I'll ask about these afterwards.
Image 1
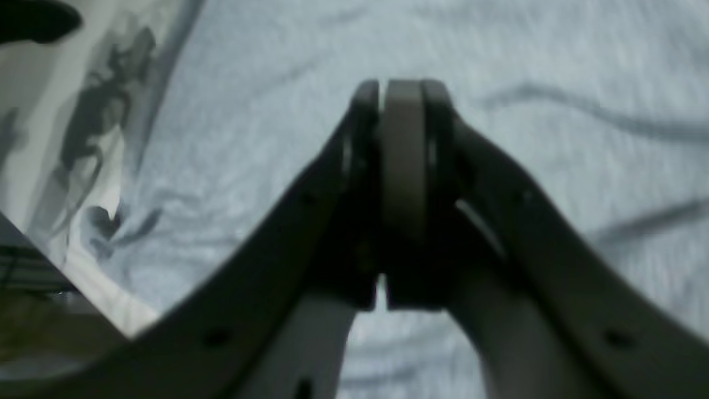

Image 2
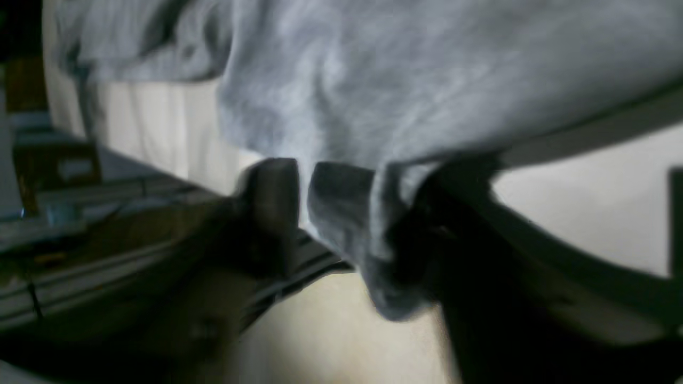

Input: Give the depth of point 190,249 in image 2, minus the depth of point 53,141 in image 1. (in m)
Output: -0.610 m
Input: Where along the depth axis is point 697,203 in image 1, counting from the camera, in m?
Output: about 0.240 m
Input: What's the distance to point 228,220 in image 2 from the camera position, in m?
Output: about 0.081 m
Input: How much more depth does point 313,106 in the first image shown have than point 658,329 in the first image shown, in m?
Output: about 0.358 m
